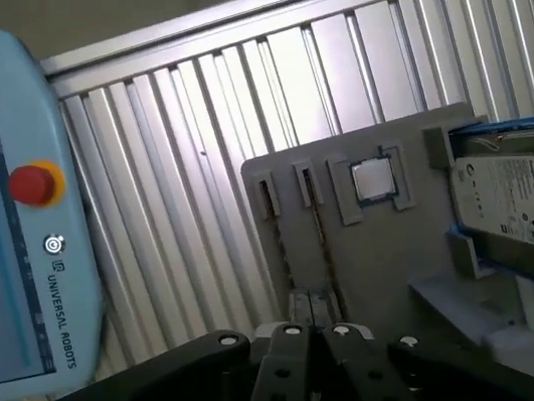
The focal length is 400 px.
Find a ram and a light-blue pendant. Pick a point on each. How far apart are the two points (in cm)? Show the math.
Ram: at (323, 244), depth ≈ 34.5 cm
Light-blue pendant: at (7, 250), depth ≈ 31.6 cm
Gap across the image ≈ 25.7 cm
Depth gap = 34.5 - 31.6 = 2.9 cm
Distance = sqrt(gap across the image^2 + depth gap^2) = sqrt(25.7^2 + 2.9^2) = 25.9 cm
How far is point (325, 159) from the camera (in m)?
0.340
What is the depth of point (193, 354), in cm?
10.1
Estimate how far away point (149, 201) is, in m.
0.347
